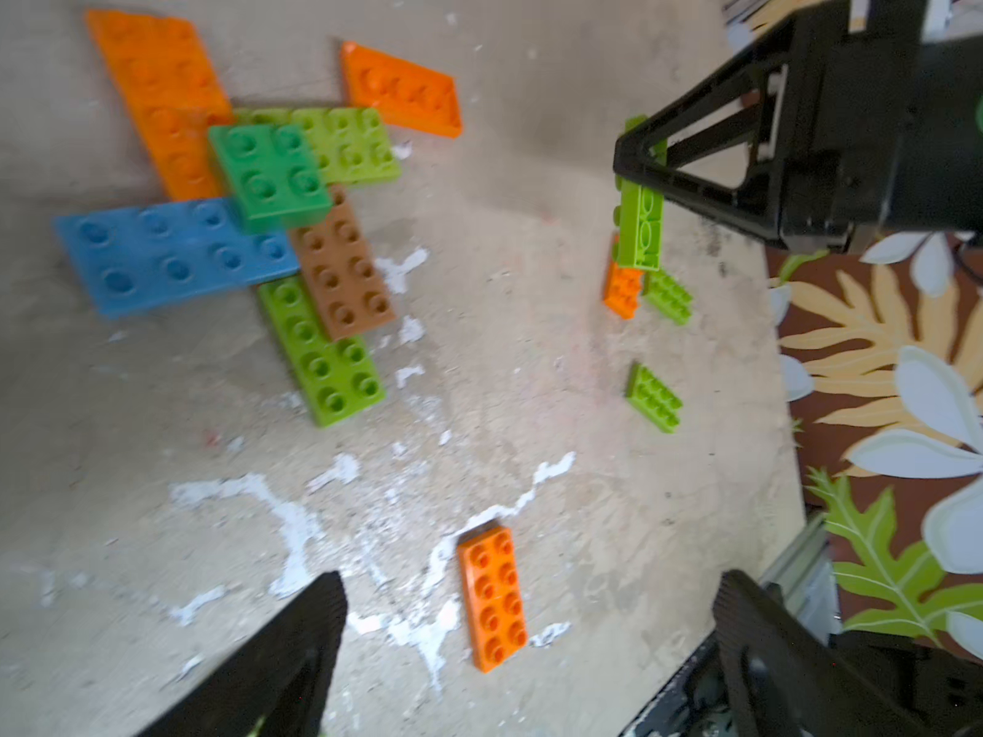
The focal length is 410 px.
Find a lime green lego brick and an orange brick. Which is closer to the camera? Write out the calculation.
Lime green lego brick: at (334, 370), depth ≈ 18.8 cm
Orange brick: at (412, 93), depth ≈ 23.3 cm
Compare the depths: 18.8 < 23.3
Closer to the camera: lime green lego brick
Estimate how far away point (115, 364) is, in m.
0.151
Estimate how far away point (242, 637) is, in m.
0.165
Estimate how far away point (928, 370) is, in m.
0.517
